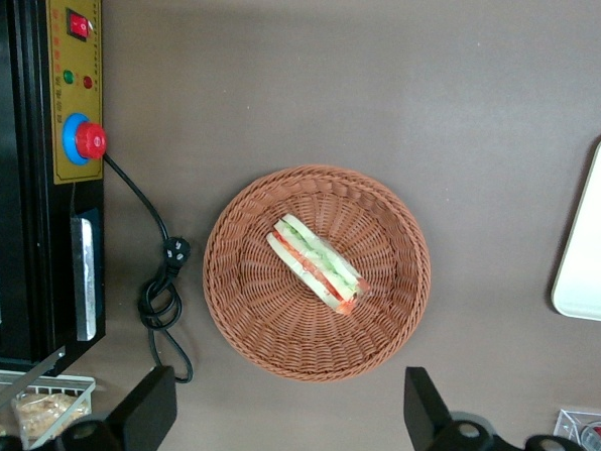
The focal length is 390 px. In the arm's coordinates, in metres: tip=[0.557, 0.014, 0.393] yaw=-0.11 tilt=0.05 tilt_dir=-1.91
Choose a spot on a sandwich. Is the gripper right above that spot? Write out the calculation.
Sandwich: at (318, 265)
Going straight down, the gripper lands at: (313, 233)
Offset right in the picture ≈ 0.006 m
Offset up in the picture ≈ -0.032 m
Picture right, in the arm's axes = (cos(yaw), sin(yaw)) = (cos(-0.11), sin(-0.11)) = (0.994, -0.110)
Picture up, in the arm's axes = (-sin(yaw), cos(yaw)) = (0.110, 0.994)
Move = offset right × picture right + offset up × picture up = 0.006 × (0.994, -0.110) + (-0.032) × (0.110, 0.994) = (0.002, -0.032) m
Goal = tip + move = (0.557, 0.014) + (0.002, -0.032) = (0.559, -0.018) m
Length of the move = √(0.002² + (-0.032)²) = 0.032 m
Lined up (within 0.02 m)? 0.032 ≥ 0.02, so no
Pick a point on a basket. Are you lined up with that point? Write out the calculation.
Basket: at (239, 314)
Going straight down, the gripper lands at: (313, 233)
Offset right in the picture ≈ -0.105 m
Offset up in the picture ≈ -0.120 m
Picture right, in the arm's axes = (cos(yaw), sin(yaw)) = (cos(-0.11), sin(-0.11)) = (0.994, -0.110)
Picture up, in the arm's axes = (-sin(yaw), cos(yaw)) = (0.110, 0.994)
Move = offset right × picture right + offset up × picture up = -0.105 × (0.994, -0.110) + (-0.120) × (0.110, 0.994) = (-0.118, -0.108) m
Goal = tip + move = (0.557, 0.014) + (-0.118, -0.108) = (0.439, -0.094) m
Length of the move = √((-0.118)² + (-0.108)²) = 0.160 m
Lined up (within 0.02 m)? 0.160 ≥ 0.02, so no
